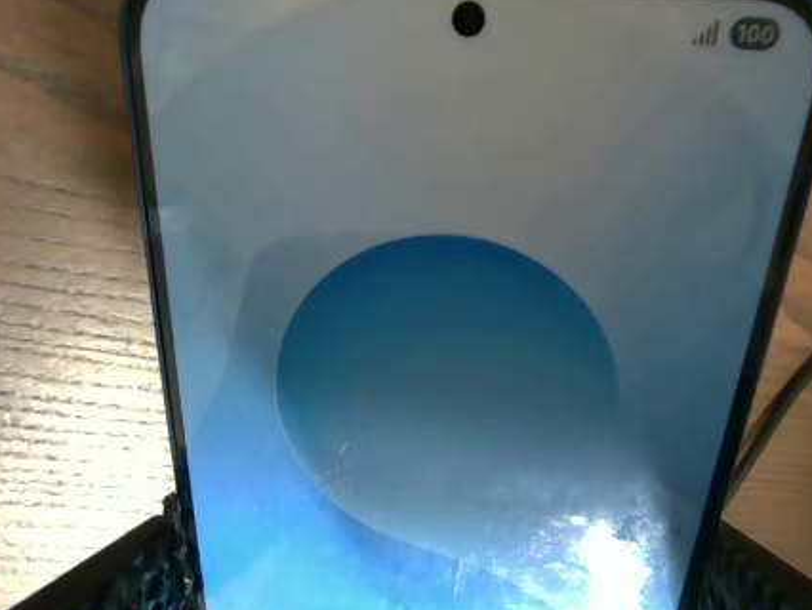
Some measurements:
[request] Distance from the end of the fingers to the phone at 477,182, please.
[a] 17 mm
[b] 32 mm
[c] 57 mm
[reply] [c]
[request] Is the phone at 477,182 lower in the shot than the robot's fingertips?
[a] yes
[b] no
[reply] [b]
